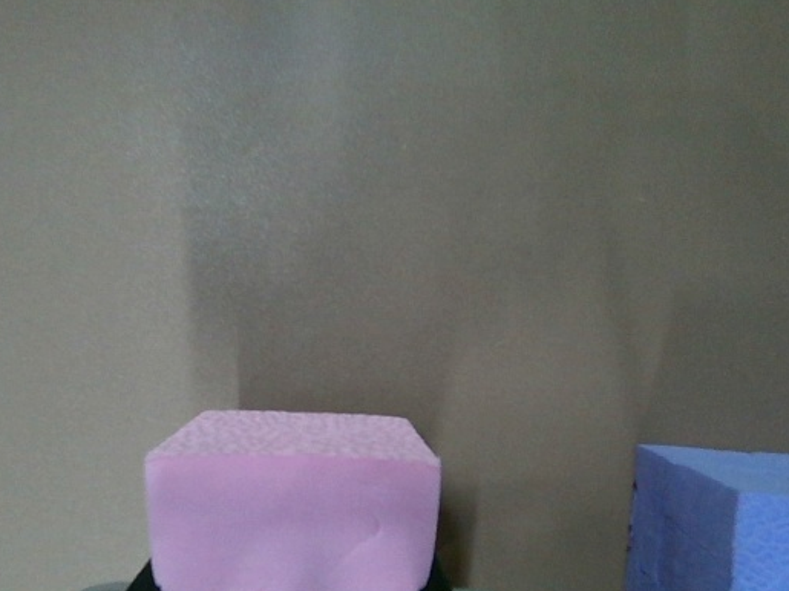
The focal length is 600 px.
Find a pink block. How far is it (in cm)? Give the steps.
Location: (293, 522)
Edges: (152, 561), (431, 561)
Size in the image = 431 - 152 = 279 px
Actual size ≈ 5.7 cm
Distance = focal length · actual size / size in the image = 600 · 5.7 / 279 = 12.3 cm
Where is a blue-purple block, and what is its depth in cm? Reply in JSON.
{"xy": [725, 550], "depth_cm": 15.3}
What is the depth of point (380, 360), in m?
0.202
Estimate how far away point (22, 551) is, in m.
0.207
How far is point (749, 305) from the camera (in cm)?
20.1
